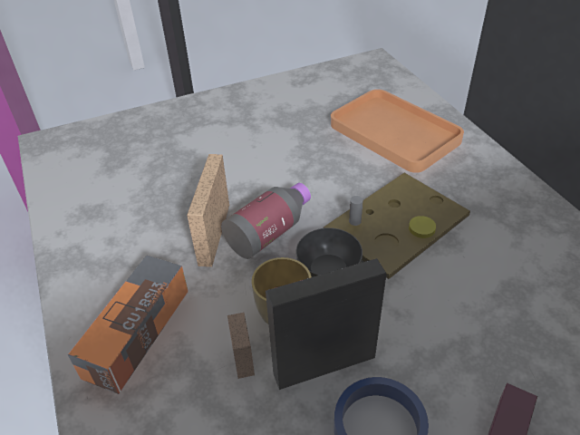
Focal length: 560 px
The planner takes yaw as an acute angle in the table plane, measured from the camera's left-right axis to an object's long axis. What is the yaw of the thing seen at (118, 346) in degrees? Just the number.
68
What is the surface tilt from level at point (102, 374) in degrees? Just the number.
90
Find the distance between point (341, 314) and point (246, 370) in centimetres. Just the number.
13
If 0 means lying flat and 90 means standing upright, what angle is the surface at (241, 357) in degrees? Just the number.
90
